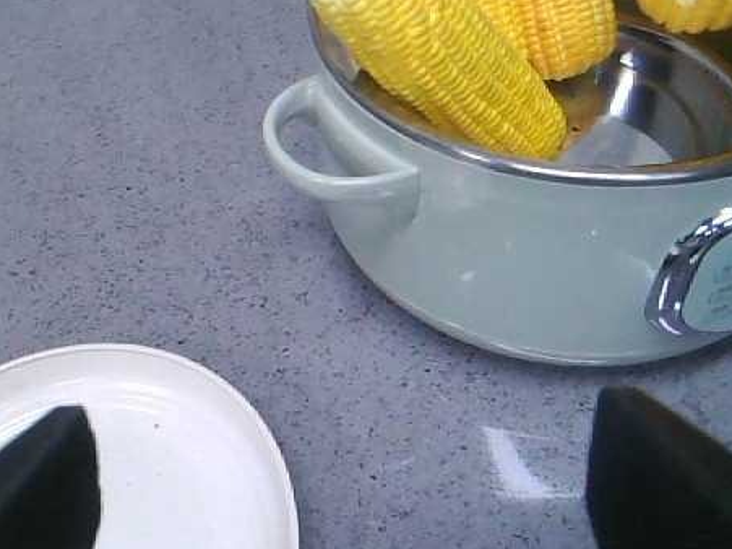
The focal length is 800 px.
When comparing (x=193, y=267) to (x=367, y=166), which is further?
(x=193, y=267)

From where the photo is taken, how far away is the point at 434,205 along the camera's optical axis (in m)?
0.30

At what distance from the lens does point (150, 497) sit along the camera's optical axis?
344 mm

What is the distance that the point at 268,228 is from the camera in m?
0.45

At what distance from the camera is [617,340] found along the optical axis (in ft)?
1.07

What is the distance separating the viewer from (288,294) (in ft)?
1.36

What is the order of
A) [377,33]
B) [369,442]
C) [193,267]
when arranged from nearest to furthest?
[377,33] < [369,442] < [193,267]

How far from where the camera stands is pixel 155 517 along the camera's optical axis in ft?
1.11

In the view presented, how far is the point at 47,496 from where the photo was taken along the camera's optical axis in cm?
10.0

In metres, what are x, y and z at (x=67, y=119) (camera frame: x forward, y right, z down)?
(0.514, -0.193, -0.100)

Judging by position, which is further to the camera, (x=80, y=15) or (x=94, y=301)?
(x=80, y=15)

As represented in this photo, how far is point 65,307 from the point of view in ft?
1.37

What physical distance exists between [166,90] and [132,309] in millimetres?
178

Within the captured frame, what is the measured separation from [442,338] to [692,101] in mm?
180

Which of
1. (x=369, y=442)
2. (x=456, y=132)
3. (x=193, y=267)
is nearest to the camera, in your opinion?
(x=456, y=132)

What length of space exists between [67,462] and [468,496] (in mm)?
262

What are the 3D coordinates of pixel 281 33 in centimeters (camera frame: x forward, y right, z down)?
(55.7, -5.9, -16.9)

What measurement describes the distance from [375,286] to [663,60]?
195 mm

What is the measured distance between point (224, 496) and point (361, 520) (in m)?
0.06

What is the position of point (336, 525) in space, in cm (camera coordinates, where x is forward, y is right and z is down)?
(34.1, -1.2, 10.5)

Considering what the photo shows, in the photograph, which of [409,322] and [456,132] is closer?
[456,132]

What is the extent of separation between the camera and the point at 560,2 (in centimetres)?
38.3

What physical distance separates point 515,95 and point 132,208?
239 mm
